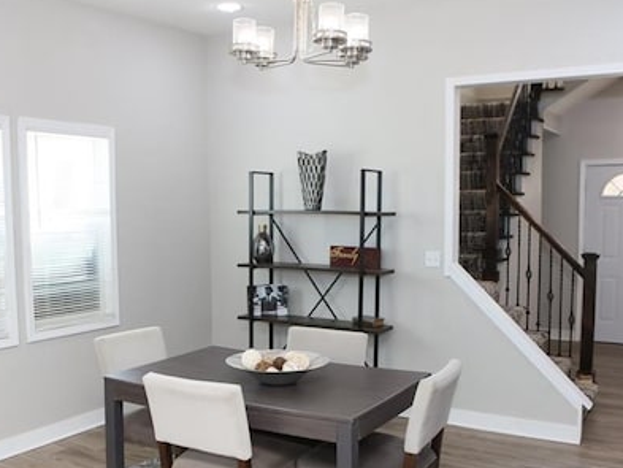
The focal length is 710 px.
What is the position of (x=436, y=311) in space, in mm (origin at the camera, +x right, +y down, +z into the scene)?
(875, 547, 4968)

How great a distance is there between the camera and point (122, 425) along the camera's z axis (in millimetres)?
3415

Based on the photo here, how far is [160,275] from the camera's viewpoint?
5410 mm

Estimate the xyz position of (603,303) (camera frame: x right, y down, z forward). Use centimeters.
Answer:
(322, 78, 791)

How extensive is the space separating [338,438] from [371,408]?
0.69ft

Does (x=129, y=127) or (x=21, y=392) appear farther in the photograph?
(x=129, y=127)

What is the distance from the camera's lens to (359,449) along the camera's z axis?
304cm

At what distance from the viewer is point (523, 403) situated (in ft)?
15.4

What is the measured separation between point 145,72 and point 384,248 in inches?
85.6

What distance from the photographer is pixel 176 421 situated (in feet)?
9.27

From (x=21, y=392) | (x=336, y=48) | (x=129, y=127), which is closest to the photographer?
(x=336, y=48)

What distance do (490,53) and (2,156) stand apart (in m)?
3.15

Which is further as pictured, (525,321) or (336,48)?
(525,321)

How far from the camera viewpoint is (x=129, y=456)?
4.28m

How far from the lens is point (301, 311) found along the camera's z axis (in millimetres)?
5518

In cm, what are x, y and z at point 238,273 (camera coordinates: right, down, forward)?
(-60, 33, 579)

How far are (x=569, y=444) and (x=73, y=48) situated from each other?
410 cm

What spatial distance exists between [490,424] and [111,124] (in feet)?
11.0

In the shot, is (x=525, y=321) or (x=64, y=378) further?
(x=525, y=321)

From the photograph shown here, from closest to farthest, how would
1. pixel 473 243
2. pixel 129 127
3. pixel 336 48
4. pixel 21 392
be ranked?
1. pixel 336 48
2. pixel 21 392
3. pixel 129 127
4. pixel 473 243

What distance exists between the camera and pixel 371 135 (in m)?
5.16

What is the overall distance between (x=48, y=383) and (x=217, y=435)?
7.28ft

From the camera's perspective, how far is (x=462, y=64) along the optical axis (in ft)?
15.8
